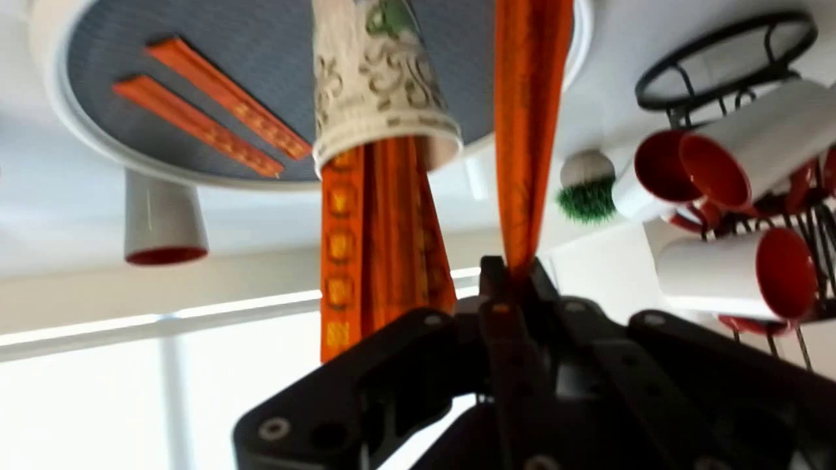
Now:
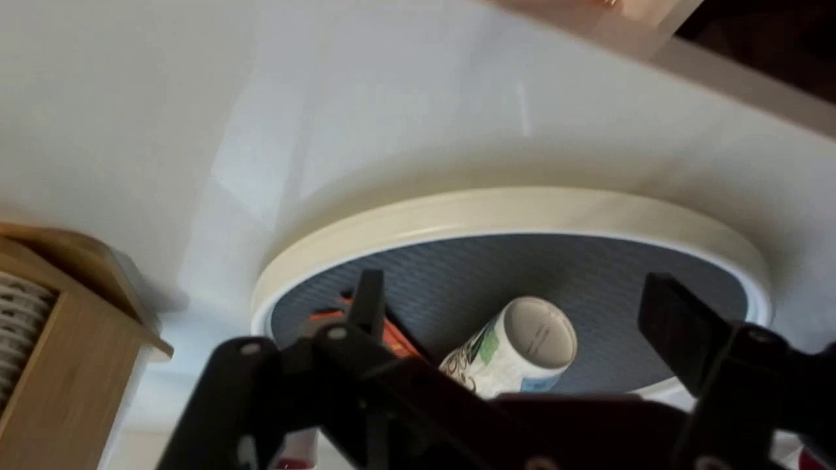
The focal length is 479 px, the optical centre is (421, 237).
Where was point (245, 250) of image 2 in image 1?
out of view
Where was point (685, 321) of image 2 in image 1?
on the gripper
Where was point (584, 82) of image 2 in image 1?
out of view
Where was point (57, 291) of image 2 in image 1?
out of view
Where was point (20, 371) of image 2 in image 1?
out of view
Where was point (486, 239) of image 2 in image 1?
out of view
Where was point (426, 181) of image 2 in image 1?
out of view
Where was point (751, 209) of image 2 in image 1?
out of view
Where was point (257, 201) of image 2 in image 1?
out of view
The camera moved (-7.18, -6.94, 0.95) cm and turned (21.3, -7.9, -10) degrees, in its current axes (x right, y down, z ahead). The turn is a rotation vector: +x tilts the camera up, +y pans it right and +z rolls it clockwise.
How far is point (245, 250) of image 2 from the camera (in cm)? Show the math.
In image 1: out of view, so can't triangulate
Estimated depth ≈ 36.4 cm
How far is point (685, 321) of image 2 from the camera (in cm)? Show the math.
In image 1: it moves with the camera, so can't triangulate
Estimated depth ≈ 13.3 cm
